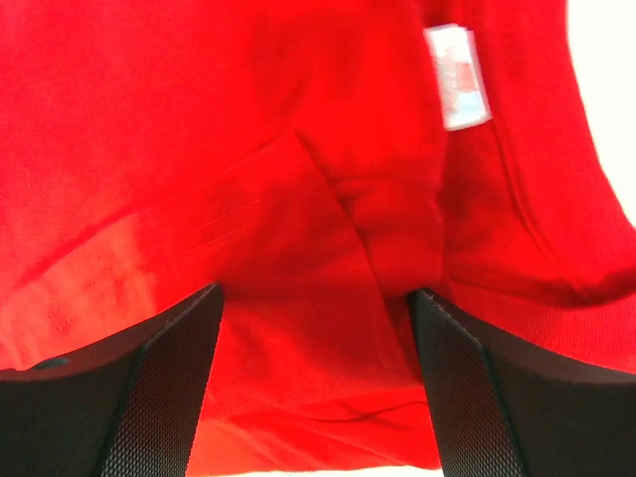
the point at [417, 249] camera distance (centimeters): 13
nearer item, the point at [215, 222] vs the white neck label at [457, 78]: white neck label at [457, 78]
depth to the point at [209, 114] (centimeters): 13
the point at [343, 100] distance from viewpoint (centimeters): 12
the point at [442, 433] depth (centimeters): 11
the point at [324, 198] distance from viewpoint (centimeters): 13
